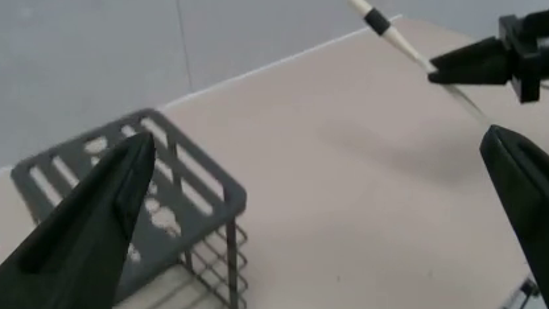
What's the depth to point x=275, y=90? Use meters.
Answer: 0.805 m
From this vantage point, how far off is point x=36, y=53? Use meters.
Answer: 0.598 m
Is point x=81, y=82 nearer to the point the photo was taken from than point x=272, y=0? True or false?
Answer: true
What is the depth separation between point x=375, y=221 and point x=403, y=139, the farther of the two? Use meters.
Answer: 0.166 m
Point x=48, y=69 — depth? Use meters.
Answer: 0.618 m
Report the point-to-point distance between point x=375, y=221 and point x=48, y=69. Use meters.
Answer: 0.500 m
